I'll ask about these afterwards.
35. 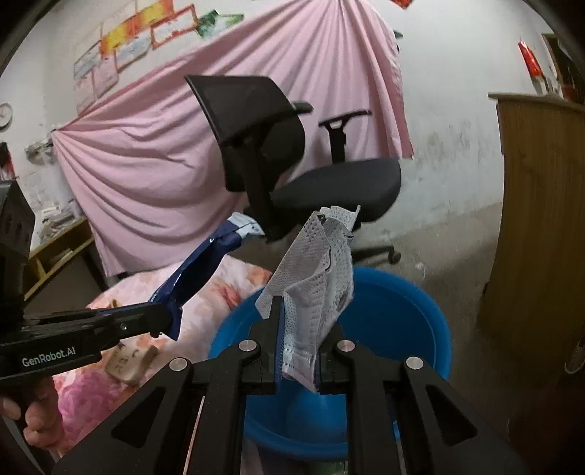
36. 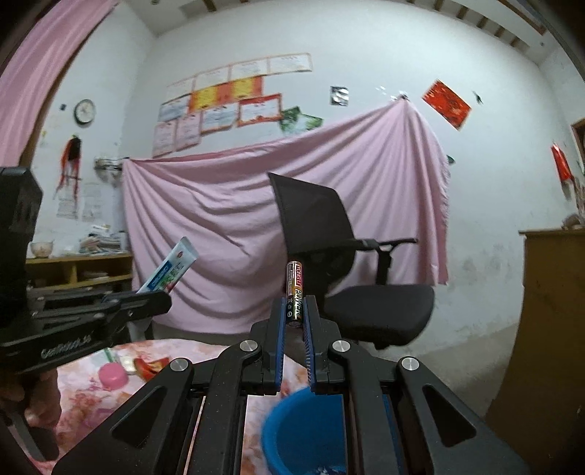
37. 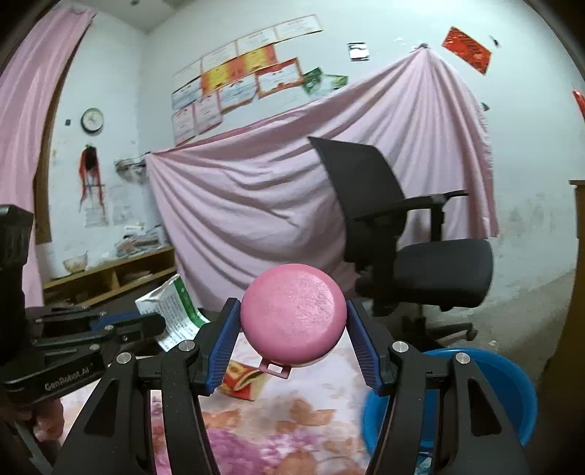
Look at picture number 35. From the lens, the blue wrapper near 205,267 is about 6.8 inches away.
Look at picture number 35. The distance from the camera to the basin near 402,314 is 10.2 inches.
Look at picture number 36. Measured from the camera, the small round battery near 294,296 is 5.0 inches away.
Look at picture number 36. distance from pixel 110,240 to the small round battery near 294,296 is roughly 59.0 inches
